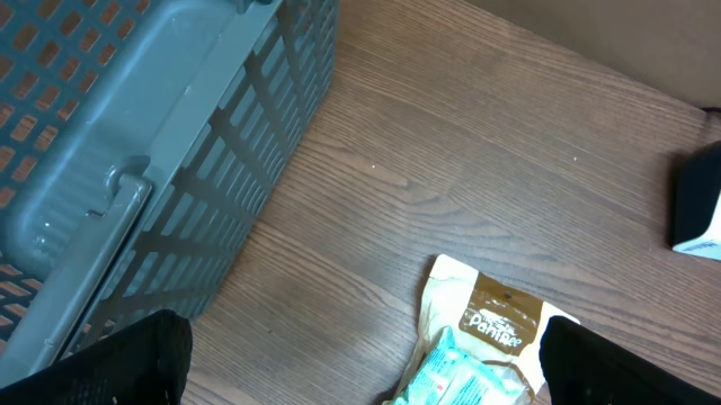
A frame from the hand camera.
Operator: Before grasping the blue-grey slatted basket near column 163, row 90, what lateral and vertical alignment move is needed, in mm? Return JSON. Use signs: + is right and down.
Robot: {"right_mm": -229, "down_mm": -4}
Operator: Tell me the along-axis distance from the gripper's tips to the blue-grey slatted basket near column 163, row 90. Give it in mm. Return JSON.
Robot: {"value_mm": 363}
